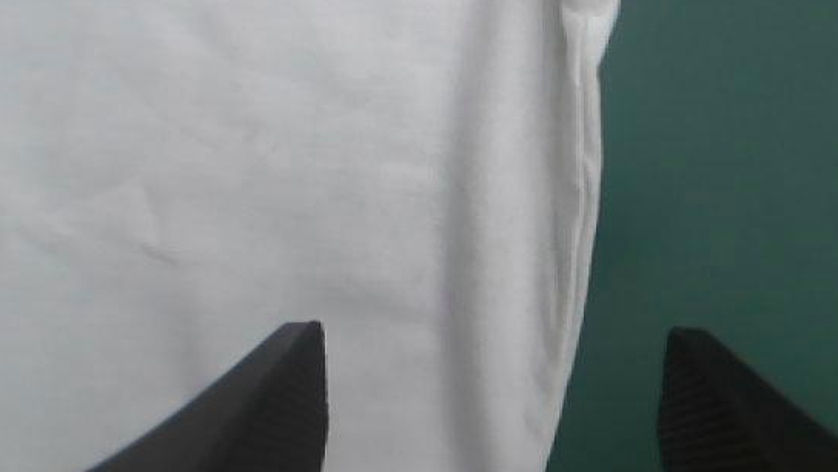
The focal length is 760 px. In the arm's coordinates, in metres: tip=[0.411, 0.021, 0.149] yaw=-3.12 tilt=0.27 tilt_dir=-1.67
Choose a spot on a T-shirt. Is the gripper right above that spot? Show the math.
T-shirt: at (273, 79)
Going straight down, the gripper lands at: (482, 282)
Offset right in the picture ~ -0.051 m
Offset up in the picture ~ 0.049 m
Picture right, in the arm's axes = (cos(yaw), sin(yaw)) = (cos(-3.12), sin(-3.12)) = (-1.000, -0.022)
Picture up, in the arm's axes = (-sin(yaw), cos(yaw)) = (0.022, -1.000)
Move = offset right * picture right + offset up * picture up = -0.051 * (-1.000, -0.022) + 0.049 * (0.022, -1.000) = (0.052, -0.048) m
Goal = tip + move = (0.411, 0.021) + (0.052, -0.048) = (0.463, -0.027) m
Distance to move = sqrt(0.052**2 + (-0.048)**2) = 0.071 m
Lined up (within 0.02 m)? 0.071 >= 0.02, so no
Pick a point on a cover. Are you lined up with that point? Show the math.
Cover: at (512, 185)
Going straight down, the gripper lands at: (482, 282)
Offset right in the picture ~ 0.008 m
Offset up in the picture ~ 0.025 m
Picture right, in the arm's axes = (cos(yaw), sin(yaw)) = (cos(-3.12), sin(-3.12)) = (-1.000, -0.022)
Picture up, in the arm's axes = (-sin(yaw), cos(yaw)) = (0.022, -1.000)
Move = offset right * picture right + offset up * picture up = 0.008 * (-1.000, -0.022) + 0.025 * (0.022, -1.000) = (-0.007, -0.025) m
Goal = tip + move = (0.411, 0.021) + (-0.007, -0.025) = (0.404, -0.004) m
Distance to move = sqrt((-0.007)**2 + (-0.025)**2) = 0.026 m
Lined up (within 0.02 m)? 0.026 >= 0.02, so no
